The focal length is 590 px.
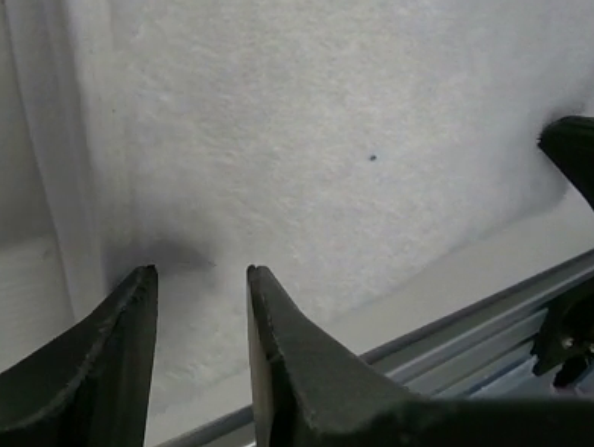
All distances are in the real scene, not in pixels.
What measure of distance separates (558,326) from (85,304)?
34.8 centimetres

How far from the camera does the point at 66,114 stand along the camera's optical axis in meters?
0.142

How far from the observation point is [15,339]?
6.65 inches

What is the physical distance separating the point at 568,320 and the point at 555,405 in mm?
431

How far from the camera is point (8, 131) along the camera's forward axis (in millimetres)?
135

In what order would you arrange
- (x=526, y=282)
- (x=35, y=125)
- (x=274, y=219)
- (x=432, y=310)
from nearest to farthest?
(x=35, y=125) < (x=274, y=219) < (x=432, y=310) < (x=526, y=282)

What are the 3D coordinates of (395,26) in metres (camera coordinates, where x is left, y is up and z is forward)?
(-0.032, 0.064, 0.191)

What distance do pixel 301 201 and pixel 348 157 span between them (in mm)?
22

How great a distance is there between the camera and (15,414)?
6.5 centimetres

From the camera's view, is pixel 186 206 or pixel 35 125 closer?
pixel 35 125

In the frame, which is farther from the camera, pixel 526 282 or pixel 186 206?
pixel 526 282

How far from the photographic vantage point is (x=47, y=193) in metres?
0.150

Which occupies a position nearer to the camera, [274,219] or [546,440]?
[546,440]

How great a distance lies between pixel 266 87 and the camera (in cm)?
17.1

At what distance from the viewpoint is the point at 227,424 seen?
0.861 feet

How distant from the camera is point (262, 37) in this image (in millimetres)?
162

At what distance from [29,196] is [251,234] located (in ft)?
0.245

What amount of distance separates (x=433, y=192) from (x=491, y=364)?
211 mm

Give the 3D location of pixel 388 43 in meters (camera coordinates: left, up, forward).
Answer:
(-0.029, 0.059, 0.192)

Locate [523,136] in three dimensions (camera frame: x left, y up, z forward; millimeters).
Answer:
(-97, 38, 263)

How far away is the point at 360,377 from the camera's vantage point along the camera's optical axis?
3.31 inches

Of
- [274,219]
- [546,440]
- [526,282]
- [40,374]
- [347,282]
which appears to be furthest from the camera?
[526,282]
